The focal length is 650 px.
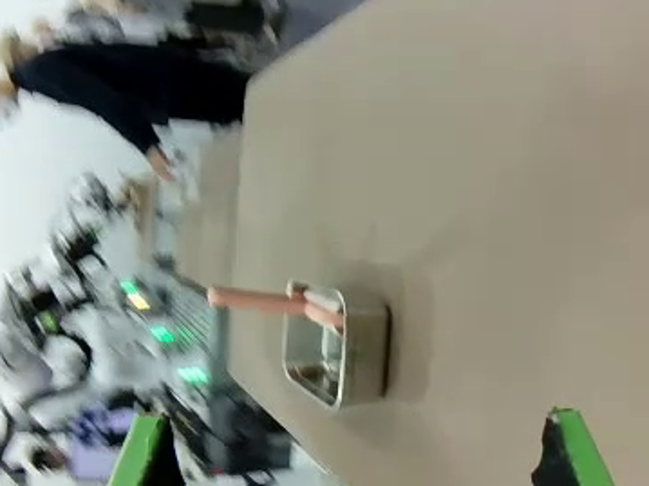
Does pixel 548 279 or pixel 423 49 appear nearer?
pixel 548 279

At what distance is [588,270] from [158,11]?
4328 mm

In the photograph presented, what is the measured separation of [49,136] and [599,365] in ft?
14.240

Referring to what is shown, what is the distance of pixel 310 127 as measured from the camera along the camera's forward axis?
3.095 feet

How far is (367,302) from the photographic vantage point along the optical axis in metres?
0.677

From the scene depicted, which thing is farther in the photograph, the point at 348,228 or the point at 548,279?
the point at 348,228

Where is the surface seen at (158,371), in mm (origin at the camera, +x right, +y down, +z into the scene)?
(-598, 454, 2259)

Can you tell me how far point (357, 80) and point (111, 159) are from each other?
3875 millimetres

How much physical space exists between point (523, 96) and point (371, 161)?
269mm

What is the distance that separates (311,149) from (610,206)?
573 millimetres

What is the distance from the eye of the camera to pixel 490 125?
53.5cm

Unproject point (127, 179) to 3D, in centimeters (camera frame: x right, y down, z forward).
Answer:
(-137.6, -44.2, 441.5)

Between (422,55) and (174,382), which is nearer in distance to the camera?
(422,55)

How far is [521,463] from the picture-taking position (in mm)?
467

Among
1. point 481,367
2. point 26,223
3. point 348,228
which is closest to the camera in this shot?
point 481,367

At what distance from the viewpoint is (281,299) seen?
71.3 cm

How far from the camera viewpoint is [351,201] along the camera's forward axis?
787mm

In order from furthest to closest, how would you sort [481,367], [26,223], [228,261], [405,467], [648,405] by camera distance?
[26,223], [228,261], [405,467], [481,367], [648,405]

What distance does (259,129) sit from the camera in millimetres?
1184

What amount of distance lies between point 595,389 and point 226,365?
74.63 inches

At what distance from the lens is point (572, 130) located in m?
0.443

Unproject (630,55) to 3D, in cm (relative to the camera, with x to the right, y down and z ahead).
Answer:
(20.1, -12.7, 39.0)

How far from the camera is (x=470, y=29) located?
57.0 cm
